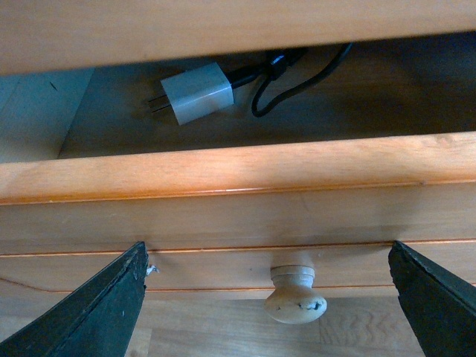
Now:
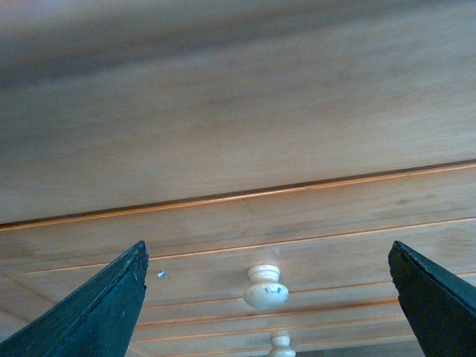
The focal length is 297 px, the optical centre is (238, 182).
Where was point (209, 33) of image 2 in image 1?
out of view
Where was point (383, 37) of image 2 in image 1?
out of view
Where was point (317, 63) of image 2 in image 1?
out of view
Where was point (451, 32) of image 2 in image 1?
out of view
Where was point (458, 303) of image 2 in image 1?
on the gripper
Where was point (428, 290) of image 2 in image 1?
on the gripper
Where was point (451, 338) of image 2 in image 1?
on the gripper
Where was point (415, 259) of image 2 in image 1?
on the gripper
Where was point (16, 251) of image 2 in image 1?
out of view
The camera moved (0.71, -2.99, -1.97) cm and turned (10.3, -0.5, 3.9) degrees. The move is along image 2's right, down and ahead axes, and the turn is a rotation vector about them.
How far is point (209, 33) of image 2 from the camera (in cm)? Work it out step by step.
Same point in image 1: out of view, so can't triangulate
Depth ≈ 6.6 cm
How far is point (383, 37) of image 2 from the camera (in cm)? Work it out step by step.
Same point in image 1: out of view, so can't triangulate
Depth ≈ 6.8 cm
